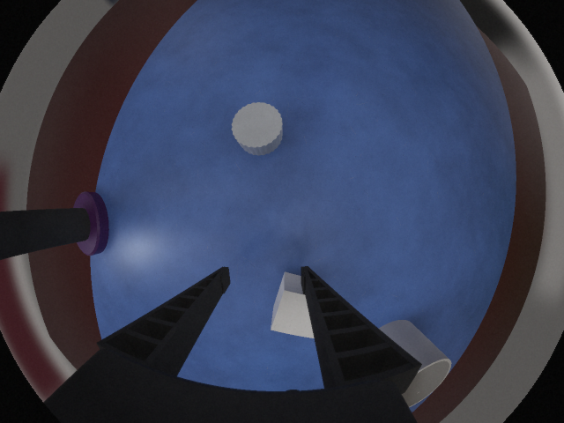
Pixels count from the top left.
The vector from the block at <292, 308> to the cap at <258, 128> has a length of 14.7 centimeters.
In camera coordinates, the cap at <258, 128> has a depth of 14.6 centimeters.
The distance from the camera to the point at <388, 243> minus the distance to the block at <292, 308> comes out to 3.8 centimeters.
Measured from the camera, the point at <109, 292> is 18.1 centimeters away.
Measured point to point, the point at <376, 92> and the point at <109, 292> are 44.3 centimeters apart.
